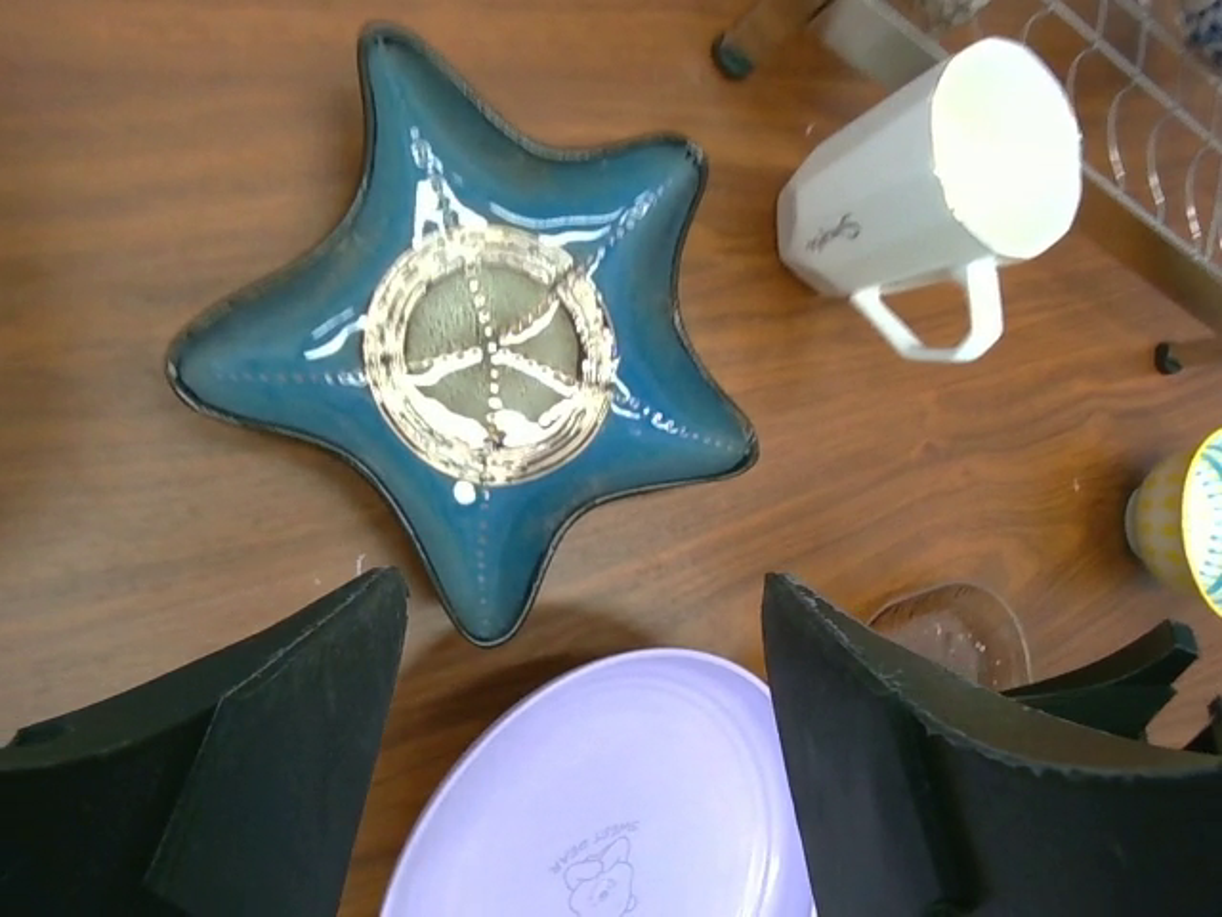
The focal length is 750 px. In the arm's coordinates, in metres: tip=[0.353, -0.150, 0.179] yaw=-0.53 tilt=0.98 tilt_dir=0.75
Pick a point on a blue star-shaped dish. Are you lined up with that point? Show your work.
Blue star-shaped dish: at (487, 362)
Going straight down, the gripper lands at: (449, 558)
Error right in the picture ≈ 0.018 m
Error up in the picture ≈ 0.079 m
Picture right, in the arm's axes = (cos(yaw), sin(yaw)) = (cos(-0.53), sin(-0.53)) = (0.863, -0.506)
Picture up, in the arm's axes = (-sin(yaw), cos(yaw)) = (0.506, 0.863)
Move = error right * picture right + error up * picture up = 0.018 * (0.863, -0.506) + 0.079 * (0.506, 0.863) = (0.056, 0.059) m
New position = tip + move = (0.353, -0.150) + (0.056, 0.059) = (0.409, -0.091) m
Length of the move = sqrt(0.056^2 + 0.059^2) = 0.081 m
Lined up (within 0.02 m)? 0.081 >= 0.02, so no
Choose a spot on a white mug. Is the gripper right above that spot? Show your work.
White mug: at (946, 182)
Going straight down, the gripper lands at: (449, 558)
Error right in the picture ≈ 0.160 m
Error up in the picture ≈ 0.139 m
Picture right, in the arm's axes = (cos(yaw), sin(yaw)) = (cos(-0.53), sin(-0.53)) = (0.863, -0.506)
Picture up, in the arm's axes = (-sin(yaw), cos(yaw)) = (0.506, 0.863)
Move = error right * picture right + error up * picture up = 0.160 * (0.863, -0.506) + 0.139 * (0.506, 0.863) = (0.208, 0.039) m
New position = tip + move = (0.353, -0.150) + (0.208, 0.039) = (0.561, -0.111) m
Length of the move = sqrt(0.208^2 + 0.039^2) = 0.212 m
Lined up (within 0.02 m)? 0.212 >= 0.02, so no
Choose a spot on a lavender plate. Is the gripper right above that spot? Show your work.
Lavender plate: at (613, 812)
Going straight down, the gripper lands at: (449, 558)
Error right in the picture ≈ 0.070 m
Error up in the picture ≈ -0.102 m
Picture right, in the arm's axes = (cos(yaw), sin(yaw)) = (cos(-0.53), sin(-0.53)) = (0.863, -0.506)
Picture up, in the arm's axes = (-sin(yaw), cos(yaw)) = (0.506, 0.863)
Move = error right * picture right + error up * picture up = 0.070 * (0.863, -0.506) + (-0.102) * (0.506, 0.863) = (0.009, -0.123) m
New position = tip + move = (0.353, -0.150) + (0.009, -0.123) = (0.362, -0.273) m
Length of the move = sqrt(0.009^2 + (-0.123)^2) = 0.123 m
Lined up (within 0.02 m)? 0.123 >= 0.02, so no
